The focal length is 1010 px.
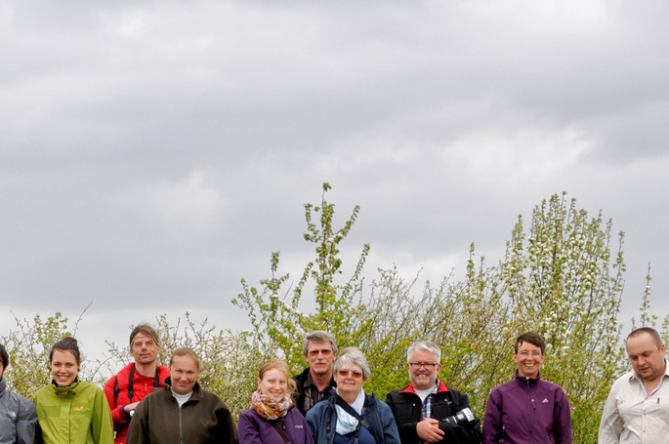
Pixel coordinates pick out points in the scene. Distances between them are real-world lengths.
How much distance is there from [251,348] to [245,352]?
2.70 feet

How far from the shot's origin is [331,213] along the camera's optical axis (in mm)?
10595

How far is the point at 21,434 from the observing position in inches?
263

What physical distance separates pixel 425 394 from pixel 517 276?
592cm

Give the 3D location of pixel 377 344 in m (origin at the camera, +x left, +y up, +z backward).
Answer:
(-0.42, -1.24, -10.20)

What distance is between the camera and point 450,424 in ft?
24.0

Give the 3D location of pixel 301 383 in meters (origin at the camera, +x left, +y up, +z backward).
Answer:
(0.24, -1.19, -7.41)

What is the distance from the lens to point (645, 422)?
7.12 meters

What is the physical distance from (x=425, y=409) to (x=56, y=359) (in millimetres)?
2699

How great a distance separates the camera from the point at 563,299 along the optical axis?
14.4 m

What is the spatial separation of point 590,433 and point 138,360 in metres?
5.00

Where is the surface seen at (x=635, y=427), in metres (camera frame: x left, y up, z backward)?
(-2.02, -1.42, -7.17)

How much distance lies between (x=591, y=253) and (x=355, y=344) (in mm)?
6609

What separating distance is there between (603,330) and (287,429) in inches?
352

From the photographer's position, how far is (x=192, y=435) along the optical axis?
6.72 meters

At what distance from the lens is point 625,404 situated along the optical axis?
7.25m

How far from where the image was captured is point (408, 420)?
7449 millimetres

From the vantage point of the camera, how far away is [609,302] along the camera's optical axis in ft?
51.2
